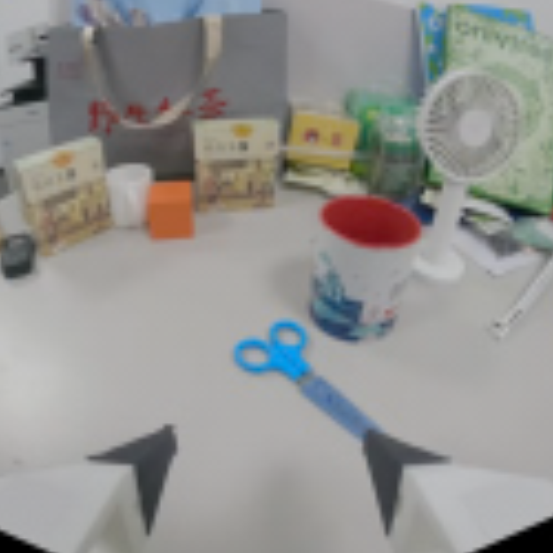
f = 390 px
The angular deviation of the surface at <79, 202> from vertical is 3°.
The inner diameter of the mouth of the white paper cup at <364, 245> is 7.6 cm.
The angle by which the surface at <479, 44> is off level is 67°.
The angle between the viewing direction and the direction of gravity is 52°.
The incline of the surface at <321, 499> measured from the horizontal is 0°.
